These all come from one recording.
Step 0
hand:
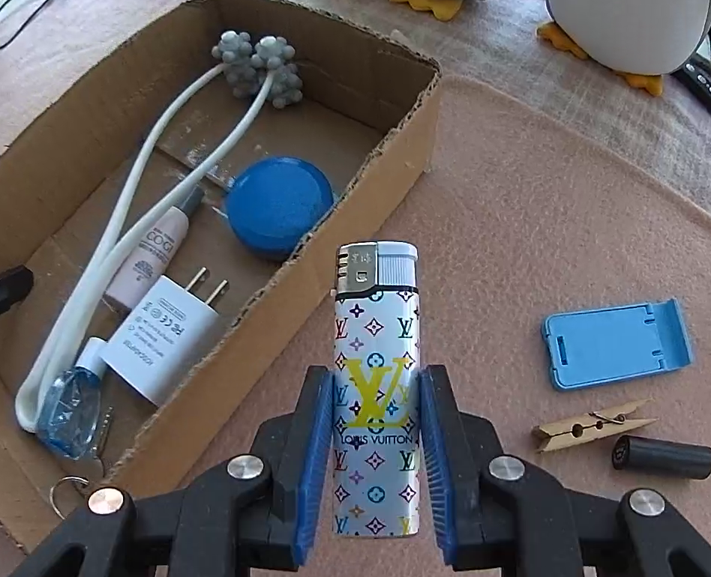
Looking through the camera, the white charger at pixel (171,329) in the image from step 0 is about 17.7 cm away.
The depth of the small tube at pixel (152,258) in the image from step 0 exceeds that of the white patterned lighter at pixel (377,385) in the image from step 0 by 9.1 cm.
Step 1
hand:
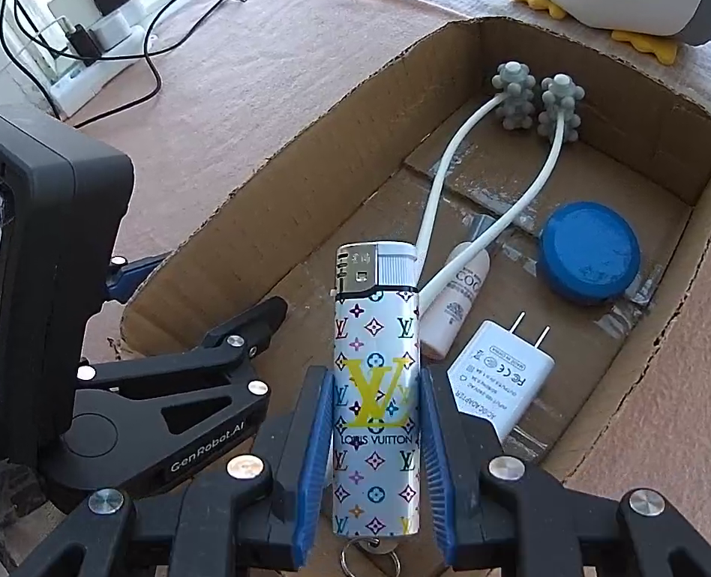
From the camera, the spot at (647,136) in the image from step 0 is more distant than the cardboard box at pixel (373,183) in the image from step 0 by 8.0 cm.
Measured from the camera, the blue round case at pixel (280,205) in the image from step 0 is 20.5 cm away.
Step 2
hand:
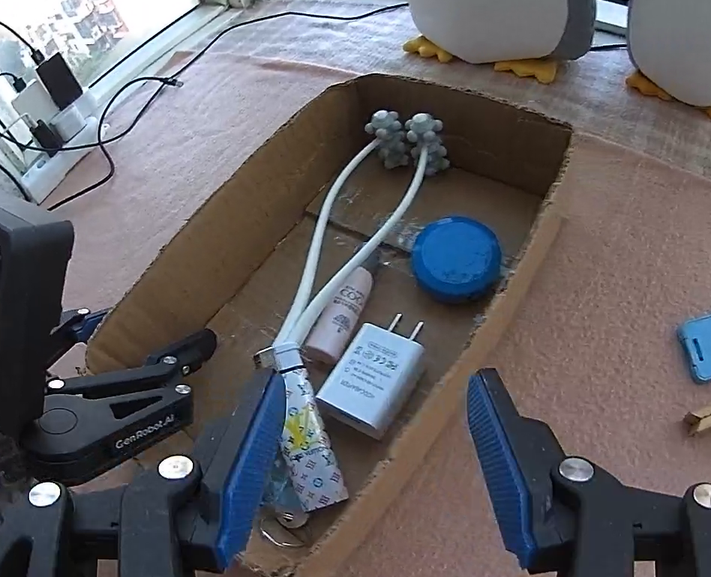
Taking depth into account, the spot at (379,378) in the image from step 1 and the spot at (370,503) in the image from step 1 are 3.2 cm apart.
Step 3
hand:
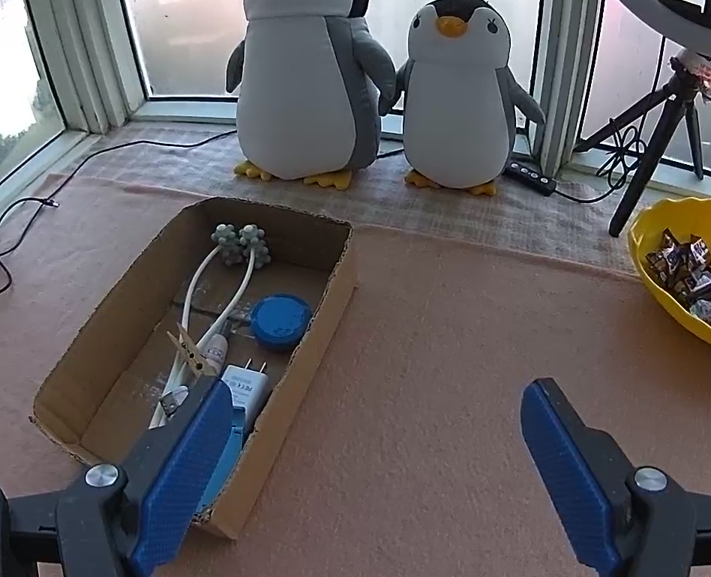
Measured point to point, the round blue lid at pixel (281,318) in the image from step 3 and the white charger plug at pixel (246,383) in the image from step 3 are 6.7 cm apart.
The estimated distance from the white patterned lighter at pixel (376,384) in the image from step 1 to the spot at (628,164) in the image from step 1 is 20.8 cm.
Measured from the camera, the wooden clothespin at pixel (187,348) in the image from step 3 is 32.7 cm away.
